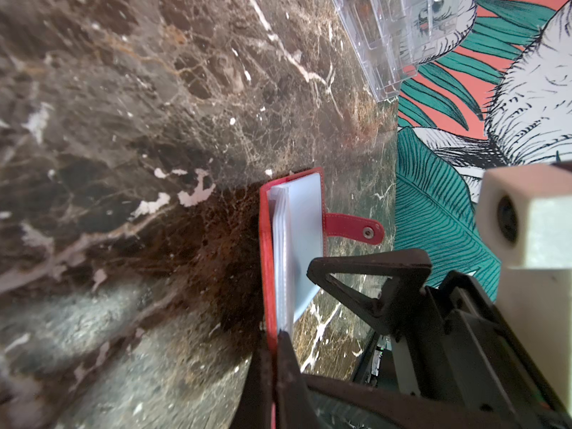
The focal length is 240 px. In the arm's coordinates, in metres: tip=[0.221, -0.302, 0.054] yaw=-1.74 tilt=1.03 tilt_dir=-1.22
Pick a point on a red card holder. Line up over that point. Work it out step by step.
Red card holder: at (364, 230)
Going straight down, the gripper lands at: (201, 318)
Offset right in the picture ≈ 0.124 m
Offset up in the picture ≈ 0.031 m
Picture right, in the arm's axes = (cos(yaw), sin(yaw)) = (cos(-1.74), sin(-1.74)) = (-0.168, -0.986)
Picture up, in the arm's axes = (-sin(yaw), cos(yaw)) = (0.986, -0.168)
Move = offset right × picture right + offset up × picture up = 0.124 × (-0.168, -0.986) + 0.031 × (0.986, -0.168) = (0.010, -0.127) m
Goal = tip + move = (0.221, -0.302) + (0.010, -0.127) = (0.231, -0.429) m
Distance to move = √(0.010² + (-0.127)²) = 0.127 m
Lined up before moving (within 0.02 m)? 0.127 ≥ 0.02, so no
